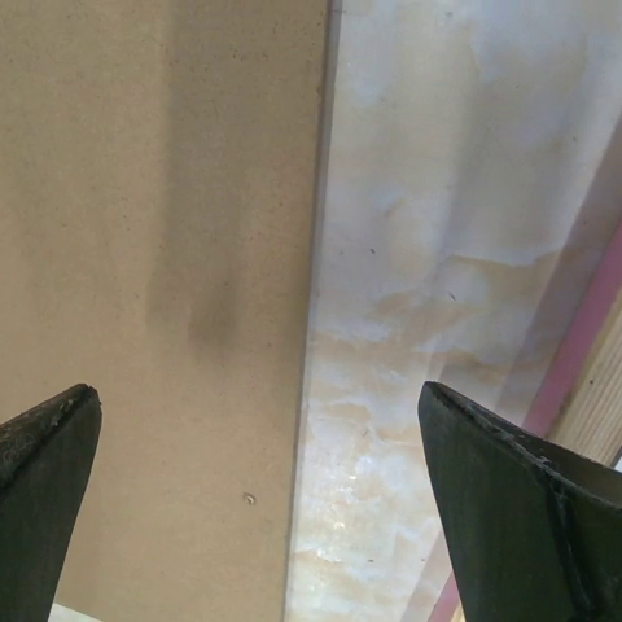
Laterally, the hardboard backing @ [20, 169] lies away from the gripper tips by 7 cm left.
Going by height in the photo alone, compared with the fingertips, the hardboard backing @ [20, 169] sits higher.
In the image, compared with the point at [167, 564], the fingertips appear higher.
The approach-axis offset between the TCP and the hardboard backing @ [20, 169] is 6 cm.
